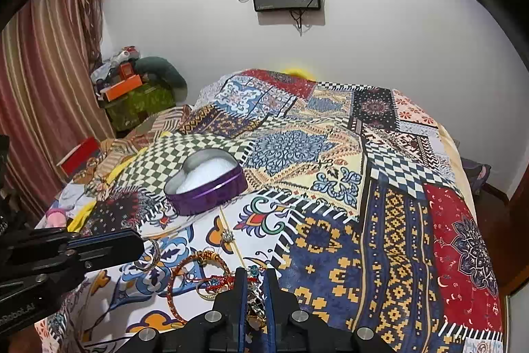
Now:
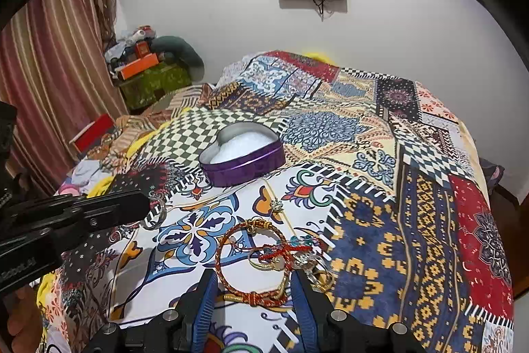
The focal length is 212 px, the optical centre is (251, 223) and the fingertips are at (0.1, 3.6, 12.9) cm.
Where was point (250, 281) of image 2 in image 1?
[196, 310]
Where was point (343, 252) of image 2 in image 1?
[289, 282]
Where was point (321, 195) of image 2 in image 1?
[273, 223]
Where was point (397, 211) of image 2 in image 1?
[360, 232]
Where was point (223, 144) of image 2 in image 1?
[190, 171]
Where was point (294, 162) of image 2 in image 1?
[254, 188]
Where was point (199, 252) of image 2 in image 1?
[156, 282]
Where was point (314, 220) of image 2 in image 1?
[263, 249]
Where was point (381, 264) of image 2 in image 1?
[331, 292]
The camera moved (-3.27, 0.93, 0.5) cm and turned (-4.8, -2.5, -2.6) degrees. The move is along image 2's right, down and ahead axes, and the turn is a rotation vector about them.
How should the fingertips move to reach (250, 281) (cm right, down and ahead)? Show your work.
Match in image 1: (196, 310)
Lens distortion: too large to triangulate
Estimated depth ~ 13.1 cm
Right of the camera = (x - centre x) * depth / focal length = (250 - 251) * 13.1 / 212 = -0.1 cm
Down from the camera = (y - centre y) * depth / focal length = (281 - 223) * 13.1 / 212 = 3.6 cm
Offset = (right, down, depth) - fingertips = (-0.1, 3.6, 13.1) - (0.1, 3.6, 12.9) = (-0.2, 0.0, 0.2) cm
Between the fingers? yes
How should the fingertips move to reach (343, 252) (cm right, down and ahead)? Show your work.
Match in image 1: (289, 282)
Lens distortion: too large to triangulate
Estimated depth ~ 13.4 cm
Right of the camera ~ 6.3 cm
Down from the camera ~ 2.0 cm
Offset = (right, down, depth) - fingertips = (6.3, 2.0, 13.4) - (0.1, 3.6, 12.9) = (6.2, -1.6, 0.5) cm
Between the fingers? no
